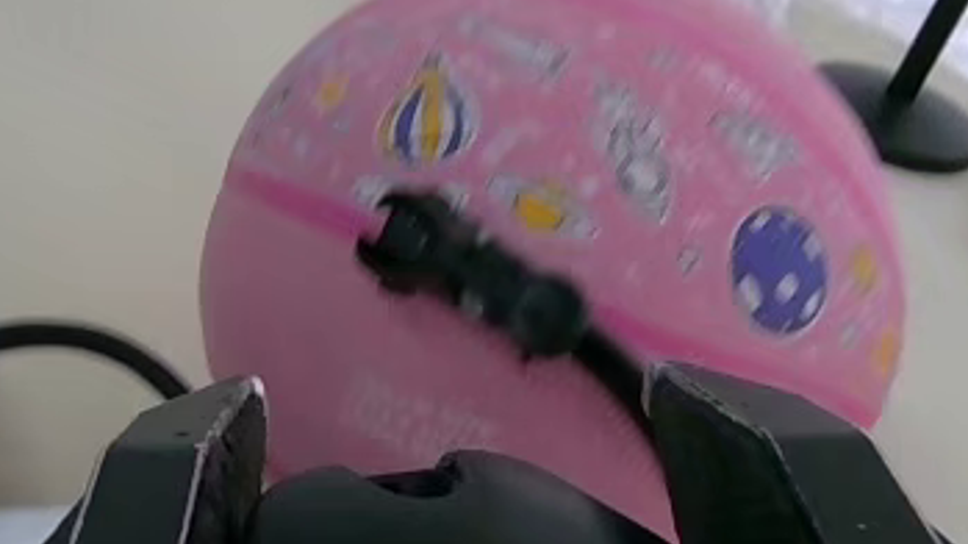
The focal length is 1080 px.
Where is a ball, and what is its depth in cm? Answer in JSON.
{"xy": [606, 112], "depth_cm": 21.5}
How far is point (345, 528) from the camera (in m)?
0.08
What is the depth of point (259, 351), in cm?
24.0
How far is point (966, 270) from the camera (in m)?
0.50
